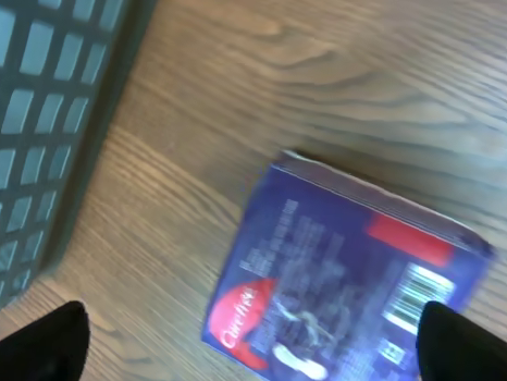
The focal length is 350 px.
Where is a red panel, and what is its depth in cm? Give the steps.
Location: (408, 240)
Opposite edges: (371, 222), (450, 258)
Size in pixels = √((450 - 371)² + (258 - 222)²) = 87 px
Actual size ≈ 3.9 cm
Distance from the camera = focal length · actual size / size in pixels = 350 · 3.9 / 87 = 15.7 cm
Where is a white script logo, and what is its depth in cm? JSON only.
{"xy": [239, 316], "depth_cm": 20.8}
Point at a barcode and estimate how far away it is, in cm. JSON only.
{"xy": [419, 294], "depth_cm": 17.1}
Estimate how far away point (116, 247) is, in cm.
30.5
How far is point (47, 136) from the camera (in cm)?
22.1
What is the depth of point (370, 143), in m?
0.22
